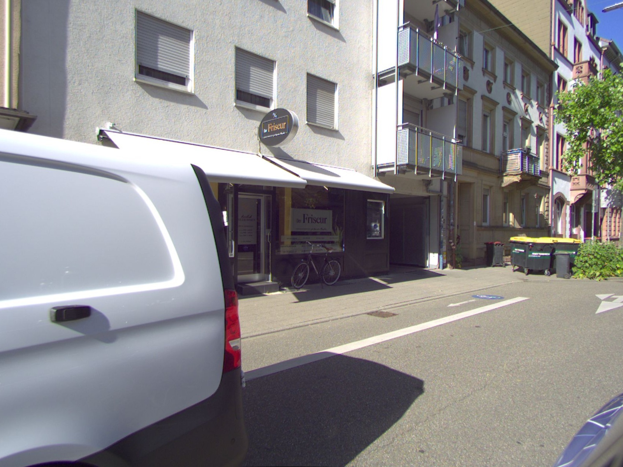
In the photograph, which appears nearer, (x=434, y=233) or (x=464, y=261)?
(x=434, y=233)

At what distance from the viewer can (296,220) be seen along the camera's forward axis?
1005 centimetres

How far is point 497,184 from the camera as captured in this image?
18.5m

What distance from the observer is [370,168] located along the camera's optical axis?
1220cm

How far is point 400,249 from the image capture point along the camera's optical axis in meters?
16.4

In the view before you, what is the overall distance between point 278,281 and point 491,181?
12757 millimetres

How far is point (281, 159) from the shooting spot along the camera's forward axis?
9.26 meters

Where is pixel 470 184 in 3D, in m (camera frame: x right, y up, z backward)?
(6.90, 2.05, -17.14)

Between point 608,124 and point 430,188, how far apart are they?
7.23m

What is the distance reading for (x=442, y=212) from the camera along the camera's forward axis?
15.1 metres

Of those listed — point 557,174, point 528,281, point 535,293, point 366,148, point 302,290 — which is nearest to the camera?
point 302,290

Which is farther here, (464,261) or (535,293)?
(464,261)

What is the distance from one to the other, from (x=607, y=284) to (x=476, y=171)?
6453mm

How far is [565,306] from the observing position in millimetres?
8344

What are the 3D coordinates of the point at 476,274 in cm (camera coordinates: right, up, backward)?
(572, -135, -1373)

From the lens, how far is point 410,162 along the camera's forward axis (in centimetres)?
1148

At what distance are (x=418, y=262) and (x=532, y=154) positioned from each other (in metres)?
8.41

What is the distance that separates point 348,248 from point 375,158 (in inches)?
112

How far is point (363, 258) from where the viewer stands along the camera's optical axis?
11898 mm

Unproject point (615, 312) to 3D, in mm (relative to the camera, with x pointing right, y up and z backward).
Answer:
(5783, -1444, -7712)

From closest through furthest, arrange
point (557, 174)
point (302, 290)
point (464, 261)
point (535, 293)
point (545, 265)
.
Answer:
point (302, 290) → point (535, 293) → point (545, 265) → point (464, 261) → point (557, 174)

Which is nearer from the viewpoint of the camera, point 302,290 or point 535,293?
point 302,290

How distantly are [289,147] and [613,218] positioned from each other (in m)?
35.6
